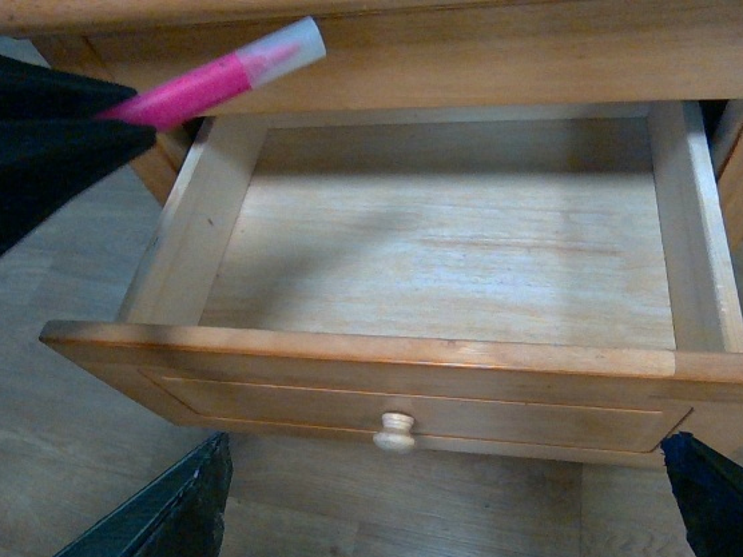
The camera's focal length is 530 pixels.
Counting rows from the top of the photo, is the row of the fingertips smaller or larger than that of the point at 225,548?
The row number is smaller for the fingertips.
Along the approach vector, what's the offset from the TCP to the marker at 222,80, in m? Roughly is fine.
Something like 0.14 m.
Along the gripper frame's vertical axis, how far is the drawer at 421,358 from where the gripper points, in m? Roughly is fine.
Move 0.06 m down.
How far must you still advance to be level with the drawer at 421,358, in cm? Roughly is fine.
Close to 12 cm.
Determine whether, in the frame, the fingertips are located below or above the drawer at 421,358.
The fingertips appear below the drawer at 421,358 in the frame.
